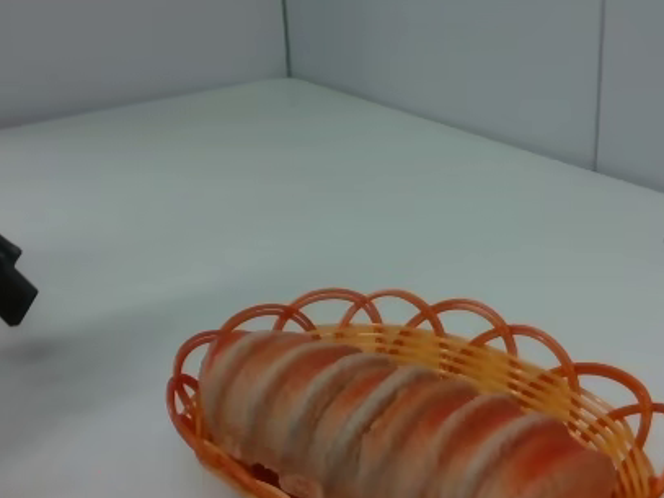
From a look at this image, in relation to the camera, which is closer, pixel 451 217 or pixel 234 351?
pixel 234 351

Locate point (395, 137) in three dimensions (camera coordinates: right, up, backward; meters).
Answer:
(0.050, 0.087, -0.768)

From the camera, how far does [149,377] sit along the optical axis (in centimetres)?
43.8

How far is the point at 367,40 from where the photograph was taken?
86.7 cm

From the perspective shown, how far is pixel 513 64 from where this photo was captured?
0.709 meters

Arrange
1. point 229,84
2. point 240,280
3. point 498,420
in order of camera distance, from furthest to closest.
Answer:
1. point 229,84
2. point 240,280
3. point 498,420

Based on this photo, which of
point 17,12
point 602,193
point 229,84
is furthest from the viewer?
point 229,84

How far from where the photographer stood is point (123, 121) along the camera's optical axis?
871 millimetres

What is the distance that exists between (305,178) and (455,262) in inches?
7.15

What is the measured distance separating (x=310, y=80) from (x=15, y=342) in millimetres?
551

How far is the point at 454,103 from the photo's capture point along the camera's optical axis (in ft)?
2.561

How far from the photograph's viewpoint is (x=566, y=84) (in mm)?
667

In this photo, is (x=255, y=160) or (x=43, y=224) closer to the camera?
(x=43, y=224)

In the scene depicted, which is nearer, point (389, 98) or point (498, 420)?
point (498, 420)

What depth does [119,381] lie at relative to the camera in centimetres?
43.8

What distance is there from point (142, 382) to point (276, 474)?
131mm

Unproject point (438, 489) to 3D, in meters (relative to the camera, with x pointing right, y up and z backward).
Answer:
(0.029, -0.066, -0.275)

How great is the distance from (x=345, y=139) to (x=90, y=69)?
0.273 metres

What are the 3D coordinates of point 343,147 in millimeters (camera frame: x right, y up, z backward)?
(9, 77, -754)

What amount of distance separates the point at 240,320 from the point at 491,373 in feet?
0.390

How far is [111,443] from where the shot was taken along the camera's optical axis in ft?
1.284

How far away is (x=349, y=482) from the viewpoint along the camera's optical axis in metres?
0.291

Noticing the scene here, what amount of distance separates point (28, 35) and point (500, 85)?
1.363 feet
